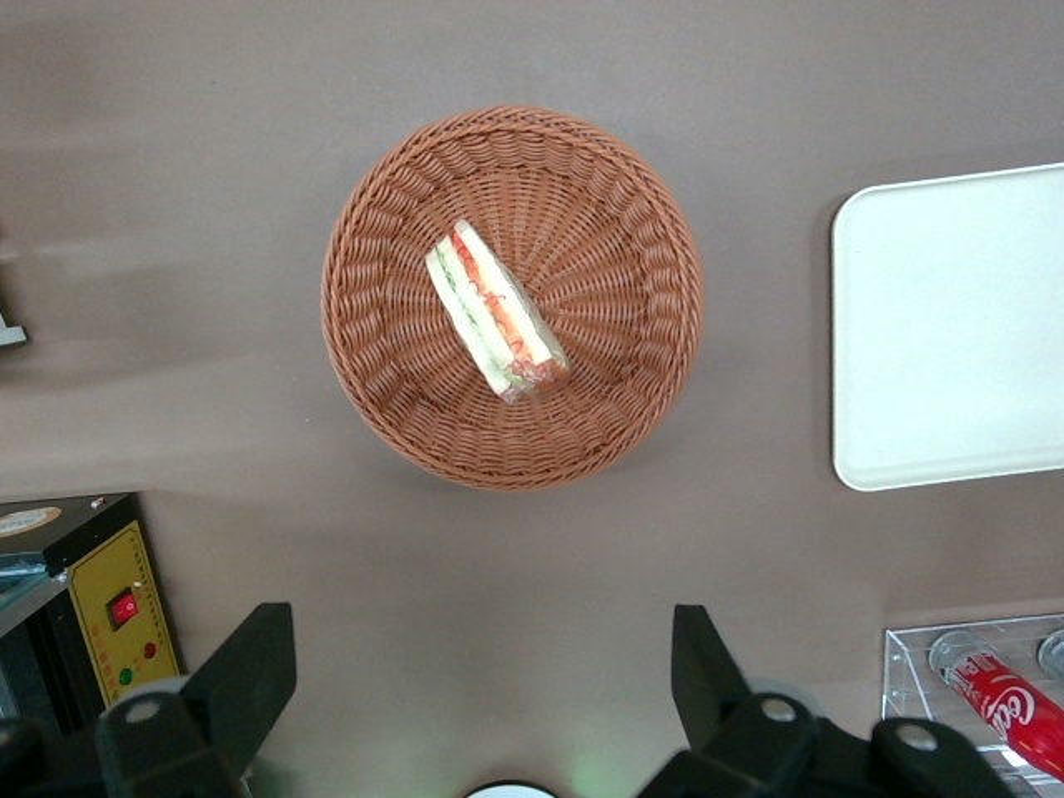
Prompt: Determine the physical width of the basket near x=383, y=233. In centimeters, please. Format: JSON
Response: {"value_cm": 29.1}

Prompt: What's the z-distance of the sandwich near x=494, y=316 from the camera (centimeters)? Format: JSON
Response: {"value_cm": 45.2}

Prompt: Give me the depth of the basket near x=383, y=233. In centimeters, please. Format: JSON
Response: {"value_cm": 51.0}

